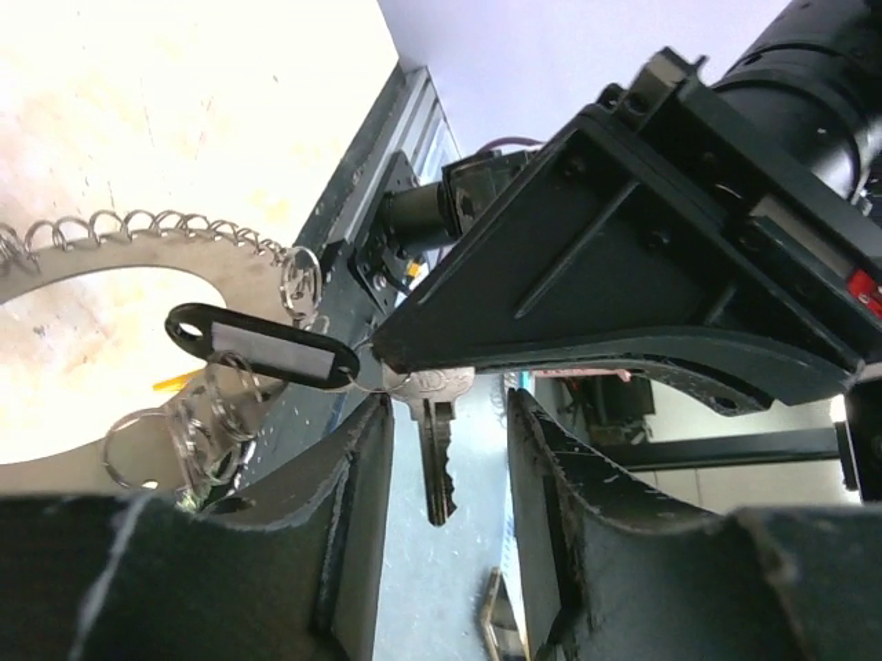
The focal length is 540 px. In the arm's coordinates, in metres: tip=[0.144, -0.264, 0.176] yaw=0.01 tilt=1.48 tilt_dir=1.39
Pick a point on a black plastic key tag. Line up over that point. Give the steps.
Black plastic key tag: pixel (283, 351)
Where the gripper would land: (66, 462)
Gap right in the image ≈ -0.037 m (as if seen from straight overhead; perspective puts the point's pixel right of the landing spot)
Gap up in the image ≈ 0.004 m
Image right, in the arm's axes = (cos(yaw), sin(yaw)) = (cos(0.01), sin(0.01)) = (1.000, 0.010)
Image up, in the arm's axes = (-sin(yaw), cos(yaw)) = (-0.010, 1.000)
Move = gap right × image right + gap up × image up = -0.037 × (1.000, 0.010) + 0.004 × (-0.010, 1.000) = (-0.037, 0.004) m
New position = tip + move = (0.144, -0.264) + (-0.037, 0.004) = (0.107, -0.260) m
Length of the move = √((-0.037)² + 0.004²) = 0.037 m
Lined up to begin with (within 0.02 m)? 0.037 ≥ 0.02, so no
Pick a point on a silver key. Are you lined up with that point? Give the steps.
Silver key: pixel (430, 393)
Where the gripper would land: (66, 462)
Gap right in the image ≈ -0.009 m (as if seen from straight overhead; perspective puts the point's pixel right of the landing spot)
Gap up in the image ≈ -0.001 m
Image right, in the arm's axes = (cos(yaw), sin(yaw)) = (cos(0.01), sin(0.01)) = (1.000, 0.010)
Image up, in the arm's axes = (-sin(yaw), cos(yaw)) = (-0.010, 1.000)
Move = gap right × image right + gap up × image up = -0.009 × (1.000, 0.010) + (-0.001) × (-0.010, 1.000) = (-0.009, -0.001) m
New position = tip + move = (0.144, -0.264) + (-0.009, -0.001) = (0.135, -0.265) m
Length of the move = √((-0.009)² + (-0.001)²) = 0.009 m
Lined up (within 0.02 m)? 0.009 < 0.02, so yes
